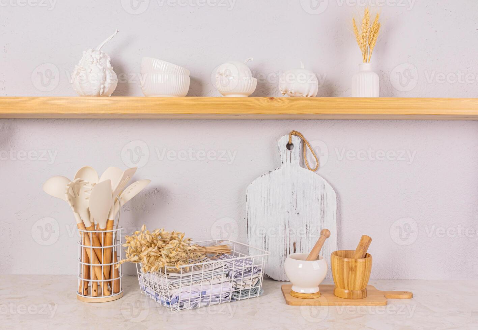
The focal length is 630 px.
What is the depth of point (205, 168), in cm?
174.8
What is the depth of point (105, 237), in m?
1.577
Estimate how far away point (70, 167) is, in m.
1.743
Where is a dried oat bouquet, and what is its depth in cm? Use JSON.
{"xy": [165, 249], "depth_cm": 148.1}
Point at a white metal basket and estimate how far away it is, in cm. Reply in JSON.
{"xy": [208, 278], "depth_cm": 153.8}
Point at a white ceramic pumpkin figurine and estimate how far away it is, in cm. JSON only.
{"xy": [94, 73], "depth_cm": 159.2}
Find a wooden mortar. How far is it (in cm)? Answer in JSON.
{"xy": [352, 271], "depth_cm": 153.8}
